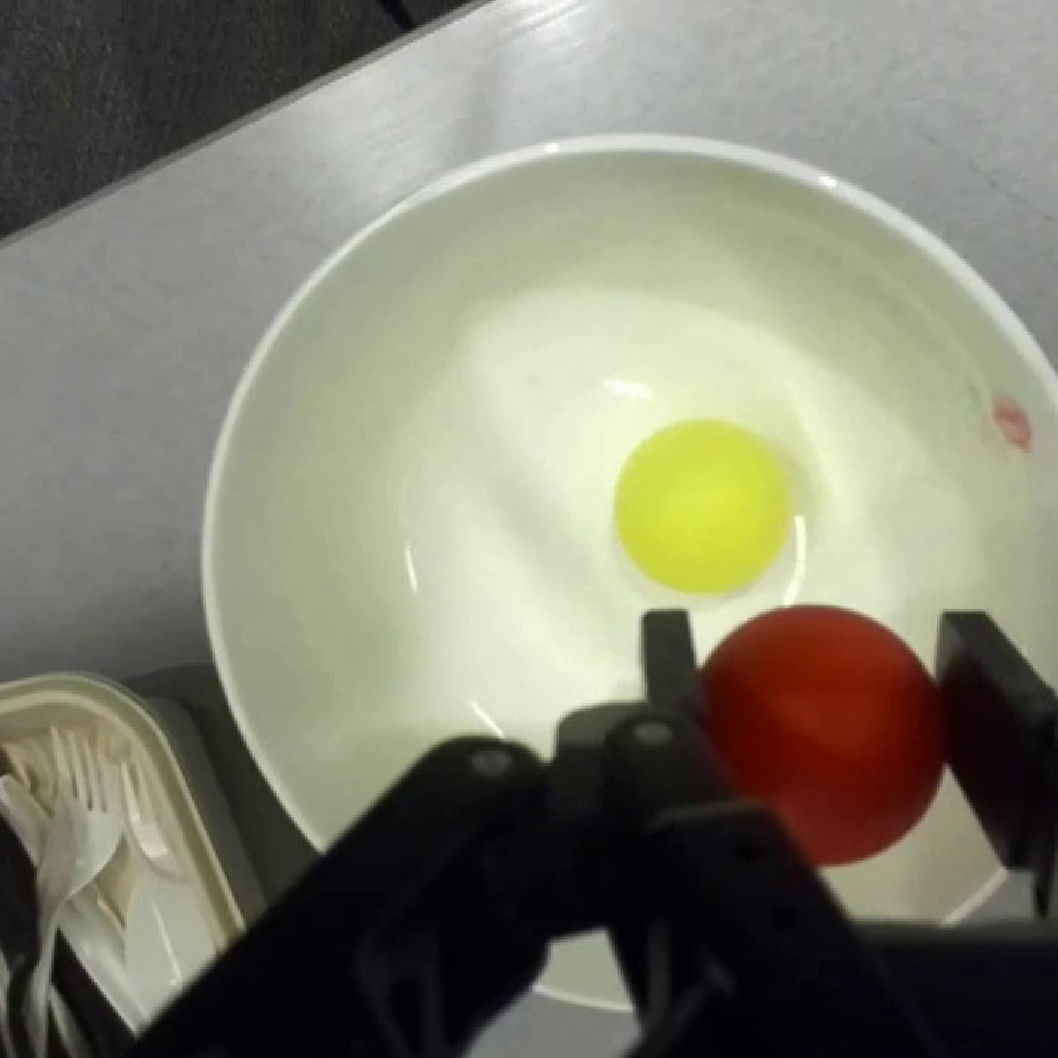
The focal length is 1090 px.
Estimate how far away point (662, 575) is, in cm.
24.9
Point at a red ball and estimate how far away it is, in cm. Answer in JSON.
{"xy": [821, 738], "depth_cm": 15.6}
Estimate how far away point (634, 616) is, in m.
0.284
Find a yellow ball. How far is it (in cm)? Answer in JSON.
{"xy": [701, 508], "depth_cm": 24.2}
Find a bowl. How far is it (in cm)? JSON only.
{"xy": [365, 434], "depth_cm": 26.0}
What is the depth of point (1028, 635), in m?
0.220
